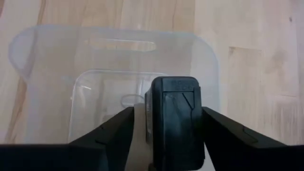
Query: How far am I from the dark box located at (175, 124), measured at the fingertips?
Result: 0.7 inches
